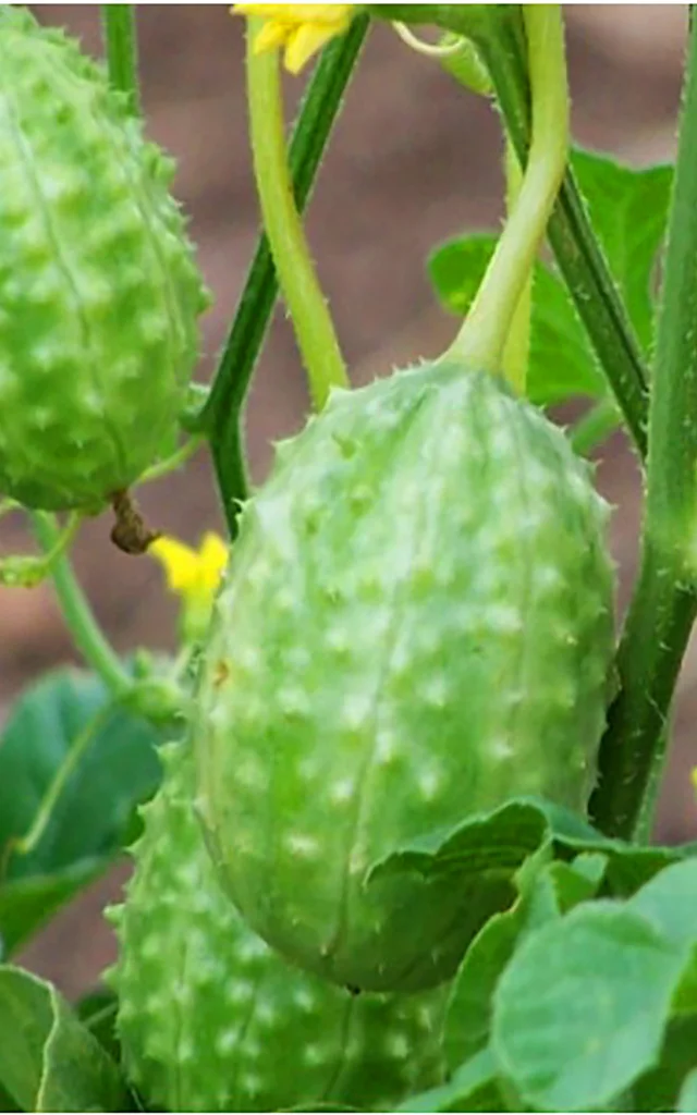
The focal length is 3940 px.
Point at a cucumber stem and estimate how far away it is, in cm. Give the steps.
Pixel: (290, 227)
Endpoints: (249, 19), (323, 404)
Size in the image = √((323 − 249)² + (404 − 19)²) = 392 px
Physical size ≈ 3.7 cm
Depth = focal length × physical size ÷ size in the image = 3940 × 3.7 ÷ 392 = 37.2 cm
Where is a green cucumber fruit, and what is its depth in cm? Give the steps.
Pixel: (399, 662)
Endpoints: (314, 970), (482, 377)
Size in the image = √((482 − 314)² + (970 − 377)²) = 616 px
Physical size ≈ 5.1 cm
Depth = focal length × physical size ÷ size in the image = 3940 × 5.1 ÷ 616 = 32.6 cm
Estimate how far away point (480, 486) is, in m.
0.329
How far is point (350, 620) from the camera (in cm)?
32.6
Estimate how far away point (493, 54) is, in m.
0.339
